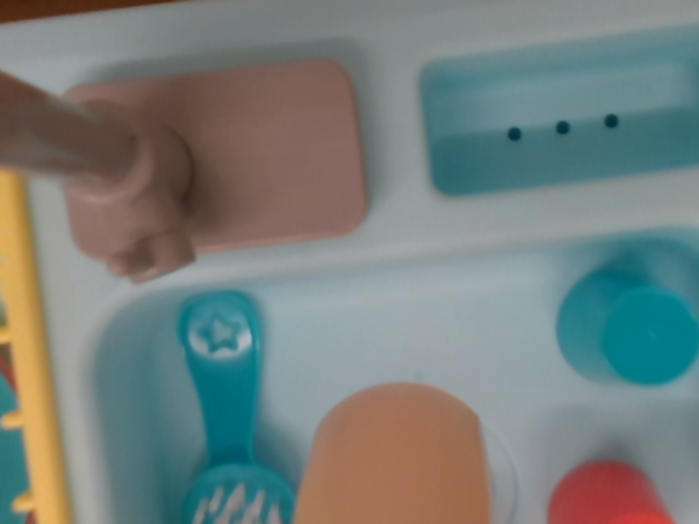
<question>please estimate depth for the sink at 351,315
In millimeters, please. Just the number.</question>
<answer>357</answer>
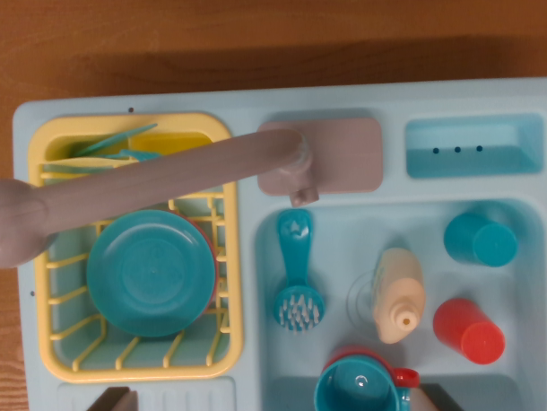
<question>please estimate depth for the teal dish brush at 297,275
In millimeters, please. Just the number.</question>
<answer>430</answer>
